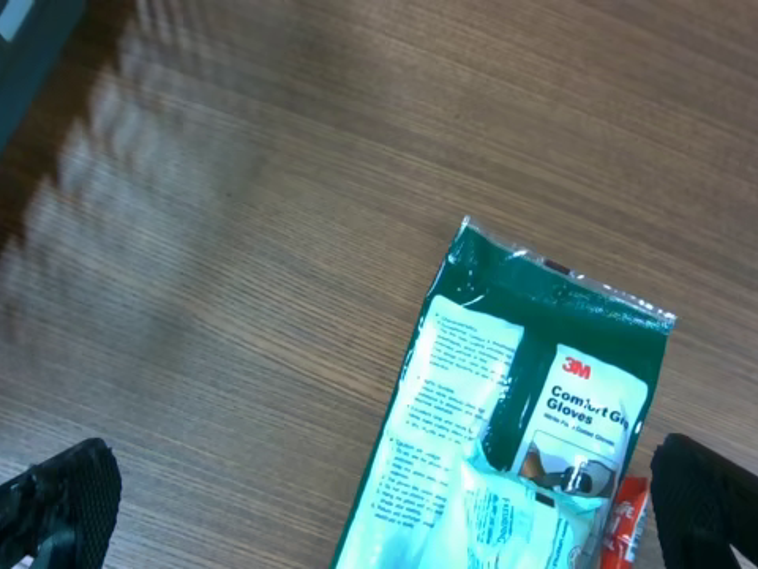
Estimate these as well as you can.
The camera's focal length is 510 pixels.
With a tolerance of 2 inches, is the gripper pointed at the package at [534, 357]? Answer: No.
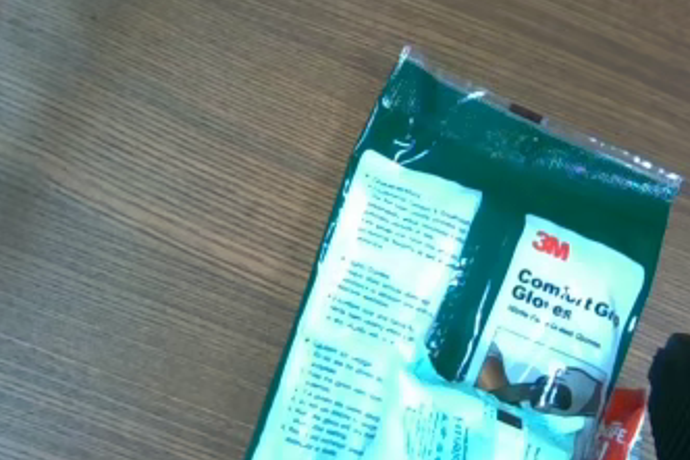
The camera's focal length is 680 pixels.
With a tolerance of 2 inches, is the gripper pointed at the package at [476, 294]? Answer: No.
